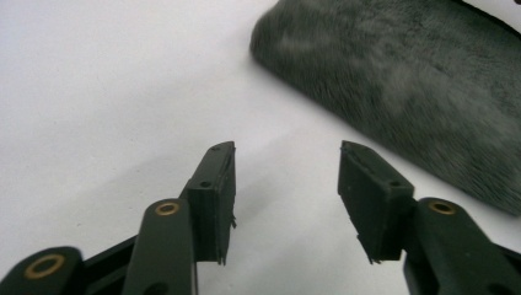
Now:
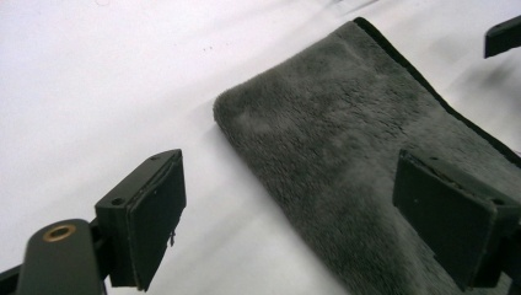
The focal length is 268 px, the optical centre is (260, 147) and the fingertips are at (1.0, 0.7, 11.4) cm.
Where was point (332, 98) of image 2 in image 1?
[356, 10]
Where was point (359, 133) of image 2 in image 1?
[391, 38]
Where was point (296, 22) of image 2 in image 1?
out of view
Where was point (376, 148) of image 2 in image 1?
[409, 45]
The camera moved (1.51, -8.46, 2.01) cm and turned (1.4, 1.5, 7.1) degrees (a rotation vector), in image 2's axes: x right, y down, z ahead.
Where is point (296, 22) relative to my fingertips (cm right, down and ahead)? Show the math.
Match in image 1: out of view, so can't triangulate
Depth ≈ 26.2 cm
Right of the camera = (x − centre x) × depth ÷ focal length = (296 − 260) × 26.2 ÷ 268 = 3.5 cm
Down from the camera = (y − centre y) × depth ÷ focal length = (22 − 147) × 26.2 ÷ 268 = -12.2 cm
From the fingertips = (right, down, depth) − fingertips = (3.5, -12.2, 26.2) − (1.0, 0.7, 11.4) = (2.5, -12.9, 14.8) cm
Is that point where the fingertips would close? no
